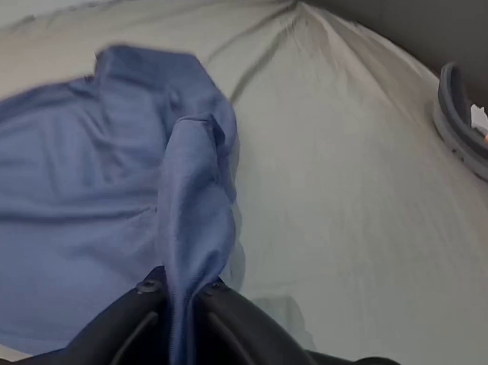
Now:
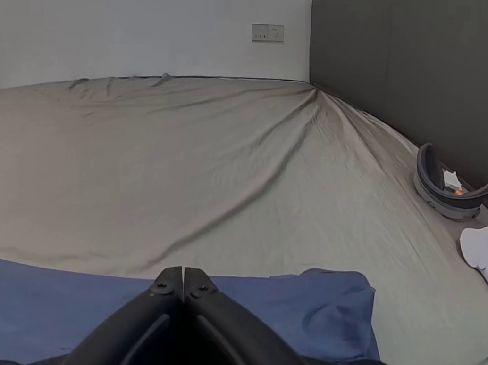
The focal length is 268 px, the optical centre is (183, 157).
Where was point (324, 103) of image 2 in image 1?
[304, 12]
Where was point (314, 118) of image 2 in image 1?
[290, 27]
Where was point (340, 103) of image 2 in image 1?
[324, 13]
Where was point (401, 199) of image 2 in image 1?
[420, 147]
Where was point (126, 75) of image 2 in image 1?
[74, 5]
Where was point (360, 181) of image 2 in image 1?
[357, 113]
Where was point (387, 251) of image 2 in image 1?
[403, 254]
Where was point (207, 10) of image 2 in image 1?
out of view
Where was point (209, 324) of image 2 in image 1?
on the gripper
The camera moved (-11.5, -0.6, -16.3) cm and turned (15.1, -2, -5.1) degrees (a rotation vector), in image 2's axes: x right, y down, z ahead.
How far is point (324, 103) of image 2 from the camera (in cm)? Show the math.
Match in image 1: (304, 12)
Lens distortion: too large to triangulate
Depth ≈ 91.1 cm
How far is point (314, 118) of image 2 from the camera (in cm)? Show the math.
Match in image 1: (290, 27)
Lens distortion: too large to triangulate
Depth ≈ 75.6 cm
